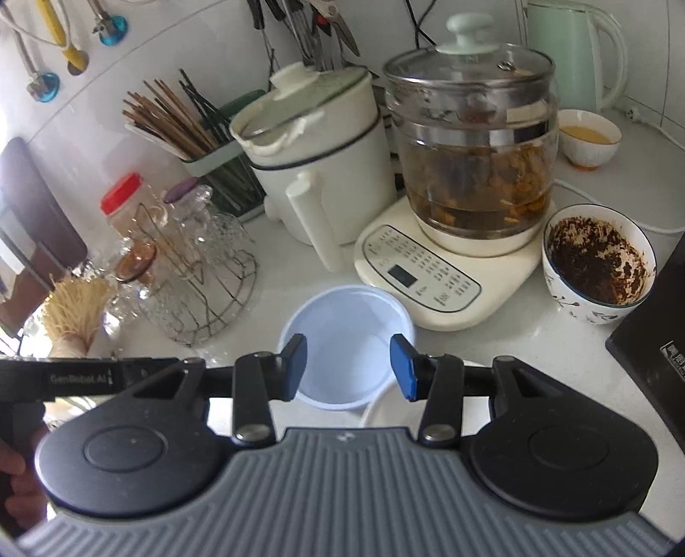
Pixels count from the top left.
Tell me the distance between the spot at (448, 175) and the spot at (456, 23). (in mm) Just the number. 129
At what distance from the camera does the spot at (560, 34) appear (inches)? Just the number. 12.3
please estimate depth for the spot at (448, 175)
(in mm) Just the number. 239
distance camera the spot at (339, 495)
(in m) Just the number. 0.040
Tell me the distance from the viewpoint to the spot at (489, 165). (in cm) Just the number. 21.3
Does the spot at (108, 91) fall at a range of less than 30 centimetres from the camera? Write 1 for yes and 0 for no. 0
